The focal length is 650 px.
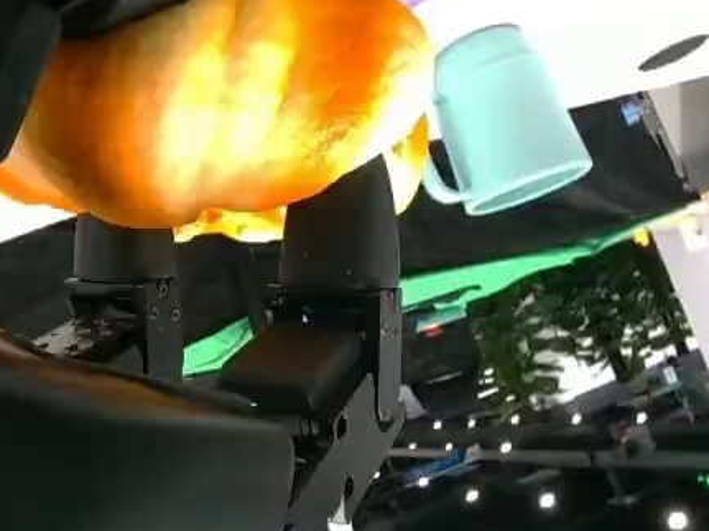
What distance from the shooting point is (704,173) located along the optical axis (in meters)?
2.142

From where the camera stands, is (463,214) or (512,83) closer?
(512,83)

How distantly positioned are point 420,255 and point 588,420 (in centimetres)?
387.7

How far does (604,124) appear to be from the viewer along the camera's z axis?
1.059 m

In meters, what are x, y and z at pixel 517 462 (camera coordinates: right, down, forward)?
(1.111, 1.362, 4.527)

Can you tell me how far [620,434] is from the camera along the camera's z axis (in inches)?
165.25

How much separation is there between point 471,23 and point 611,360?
401.4 cm

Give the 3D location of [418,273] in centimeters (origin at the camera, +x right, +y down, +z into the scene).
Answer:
(8.4, 1.1, 87.6)

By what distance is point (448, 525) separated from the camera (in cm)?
469.3

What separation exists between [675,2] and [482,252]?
1.635 ft

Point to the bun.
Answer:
[221,89]

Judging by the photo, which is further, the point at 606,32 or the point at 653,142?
the point at 653,142

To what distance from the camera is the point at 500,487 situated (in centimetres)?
456.3

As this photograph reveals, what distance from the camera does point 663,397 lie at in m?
4.080

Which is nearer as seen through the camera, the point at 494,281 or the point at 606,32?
the point at 606,32

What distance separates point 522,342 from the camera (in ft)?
13.652

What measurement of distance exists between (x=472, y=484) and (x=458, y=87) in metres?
4.652

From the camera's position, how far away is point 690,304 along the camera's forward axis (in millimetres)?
2814
